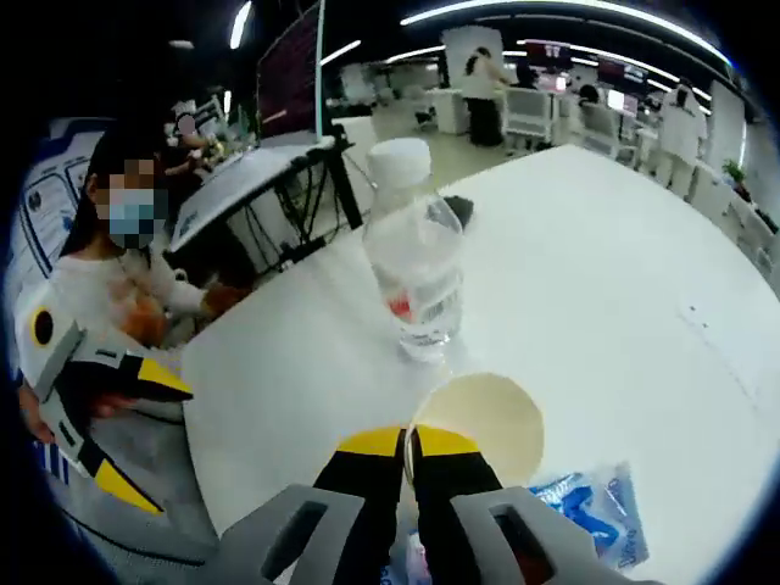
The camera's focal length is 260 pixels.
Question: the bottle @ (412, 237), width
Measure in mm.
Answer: Probably around 57 millimetres.

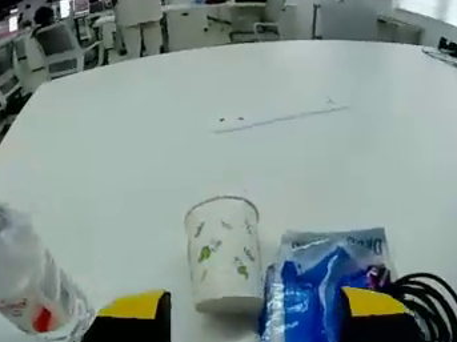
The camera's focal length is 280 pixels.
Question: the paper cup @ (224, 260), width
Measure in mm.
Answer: Probably around 54 millimetres.

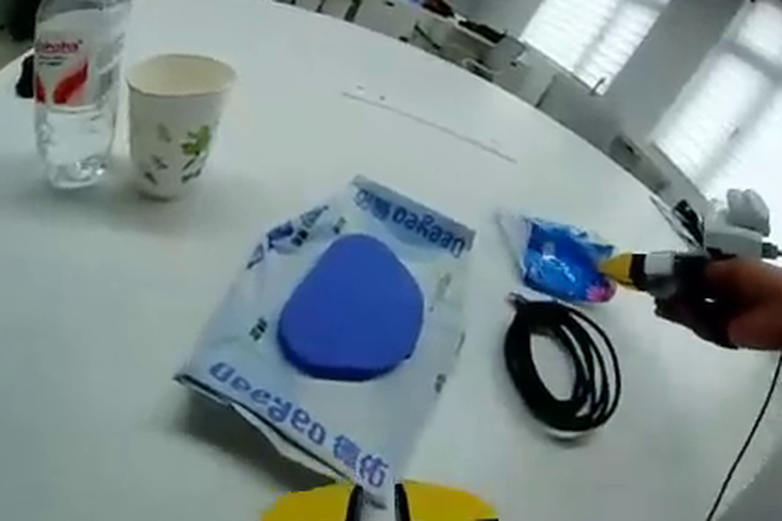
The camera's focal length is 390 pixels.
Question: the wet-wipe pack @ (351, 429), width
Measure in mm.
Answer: Probably around 129 millimetres.

